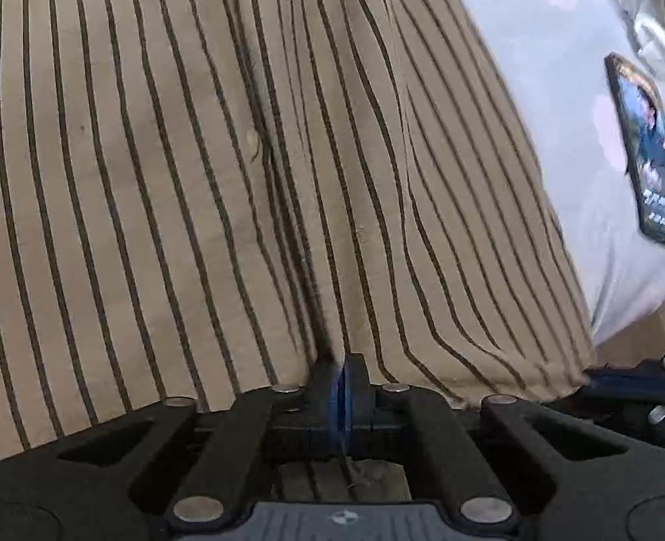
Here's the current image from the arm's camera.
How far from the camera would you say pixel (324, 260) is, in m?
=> 0.179 meters.
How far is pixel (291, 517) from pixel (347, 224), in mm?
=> Best guess: 137 millimeters.
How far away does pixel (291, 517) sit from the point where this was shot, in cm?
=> Maybe 6.2 centimeters.
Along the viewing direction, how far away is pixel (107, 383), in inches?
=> Depth: 5.4 inches.
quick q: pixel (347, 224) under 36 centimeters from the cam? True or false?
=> True.
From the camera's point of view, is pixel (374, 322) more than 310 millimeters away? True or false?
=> False.
